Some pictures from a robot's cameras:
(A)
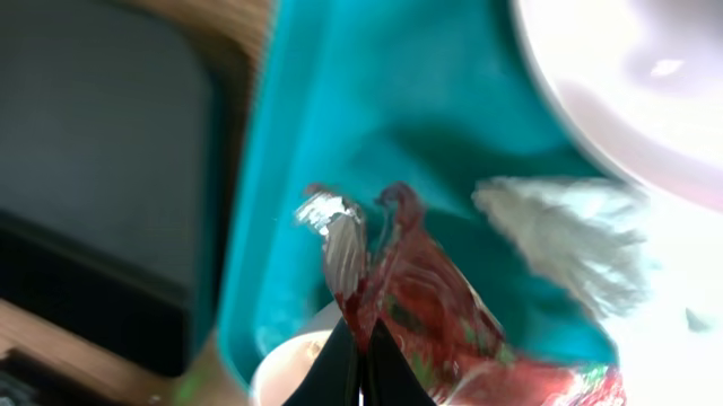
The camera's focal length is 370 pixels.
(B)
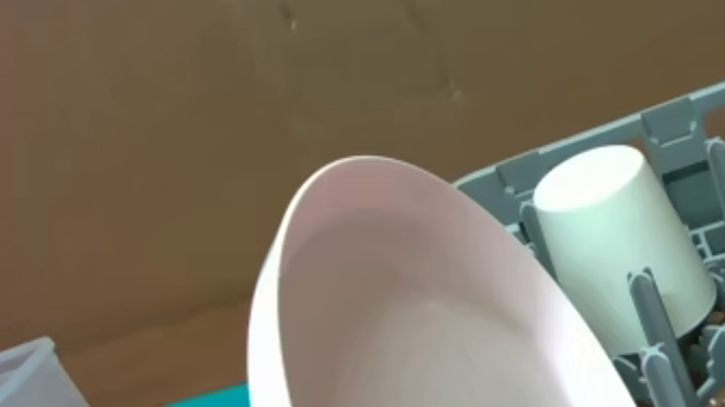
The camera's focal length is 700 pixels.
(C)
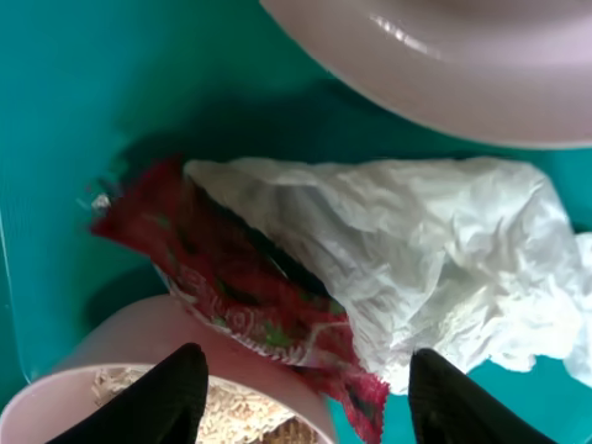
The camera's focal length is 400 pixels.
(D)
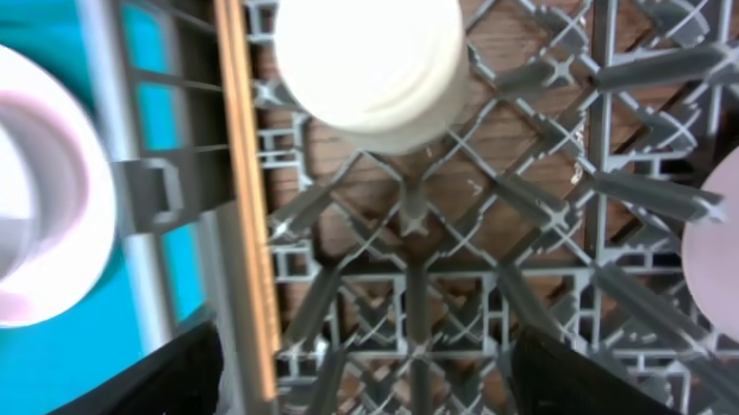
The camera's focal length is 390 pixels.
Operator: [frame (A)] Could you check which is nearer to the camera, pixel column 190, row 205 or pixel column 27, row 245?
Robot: Pixel column 190, row 205 and pixel column 27, row 245 differ in depth, and the closer of them is pixel column 190, row 205.
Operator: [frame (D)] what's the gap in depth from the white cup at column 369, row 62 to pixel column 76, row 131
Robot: Seen from the camera, pixel column 76, row 131 lies further off than the white cup at column 369, row 62 by about 4.7 inches.
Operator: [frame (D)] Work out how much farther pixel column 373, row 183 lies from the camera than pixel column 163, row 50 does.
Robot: The depth of pixel column 373, row 183 exceeds that of pixel column 163, row 50 by 2.4 inches.
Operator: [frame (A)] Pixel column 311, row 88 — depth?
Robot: The depth of pixel column 311, row 88 is 6.0 inches.
